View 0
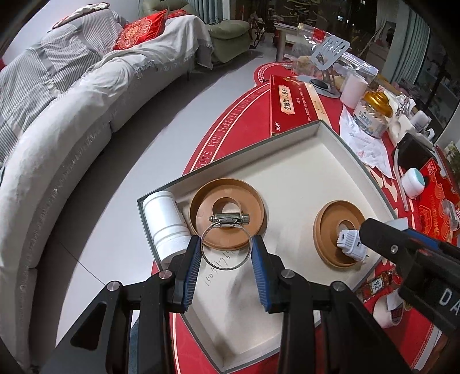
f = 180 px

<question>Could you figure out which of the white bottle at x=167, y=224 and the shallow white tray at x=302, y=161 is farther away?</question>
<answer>the shallow white tray</answer>
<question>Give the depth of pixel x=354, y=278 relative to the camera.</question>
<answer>15 centimeters</answer>
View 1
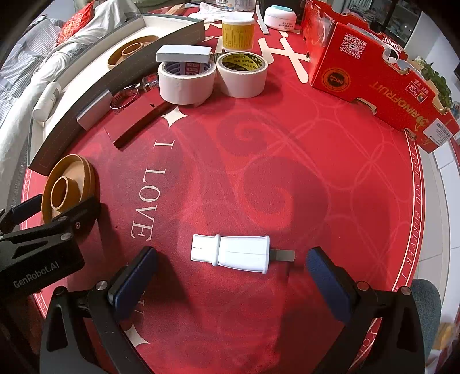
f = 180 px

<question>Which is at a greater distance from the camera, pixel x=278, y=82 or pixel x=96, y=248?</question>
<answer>pixel x=278, y=82</answer>
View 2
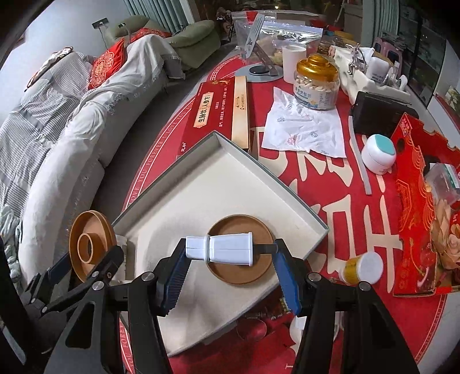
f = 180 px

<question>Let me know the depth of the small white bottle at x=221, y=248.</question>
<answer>10 centimeters</answer>
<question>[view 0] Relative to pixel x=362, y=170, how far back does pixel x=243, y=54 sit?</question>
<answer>155 centimeters</answer>
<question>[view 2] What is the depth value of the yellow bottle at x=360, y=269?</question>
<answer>13 centimeters</answer>
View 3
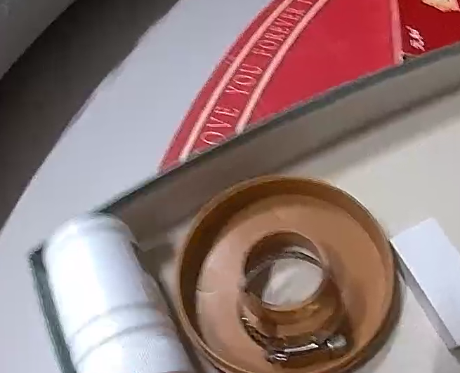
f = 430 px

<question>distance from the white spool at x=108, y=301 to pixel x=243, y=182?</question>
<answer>7 centimeters</answer>
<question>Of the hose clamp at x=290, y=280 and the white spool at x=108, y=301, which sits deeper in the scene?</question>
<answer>the hose clamp</answer>
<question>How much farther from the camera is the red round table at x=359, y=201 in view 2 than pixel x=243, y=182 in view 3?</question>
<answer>4 centimeters</answer>
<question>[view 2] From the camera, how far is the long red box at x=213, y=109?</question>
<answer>34 centimeters</answer>
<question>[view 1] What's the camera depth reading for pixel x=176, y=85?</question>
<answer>12 centimeters</answer>
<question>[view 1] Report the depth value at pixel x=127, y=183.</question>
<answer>13 centimeters</answer>
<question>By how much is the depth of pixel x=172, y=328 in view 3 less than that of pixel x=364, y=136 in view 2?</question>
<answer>13 centimeters</answer>
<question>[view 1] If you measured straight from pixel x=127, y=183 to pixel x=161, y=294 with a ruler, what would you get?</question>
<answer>9 centimeters</answer>
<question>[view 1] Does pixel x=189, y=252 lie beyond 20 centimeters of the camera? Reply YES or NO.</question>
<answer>NO</answer>
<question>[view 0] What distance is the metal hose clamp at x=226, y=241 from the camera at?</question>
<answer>18 centimeters</answer>
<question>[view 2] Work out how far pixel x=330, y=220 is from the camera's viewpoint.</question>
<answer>22 centimeters</answer>
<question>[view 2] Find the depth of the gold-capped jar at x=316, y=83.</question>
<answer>26 centimeters</answer>
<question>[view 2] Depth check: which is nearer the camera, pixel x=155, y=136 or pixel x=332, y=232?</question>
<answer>pixel x=332, y=232</answer>
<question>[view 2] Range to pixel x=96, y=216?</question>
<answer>14 centimeters</answer>
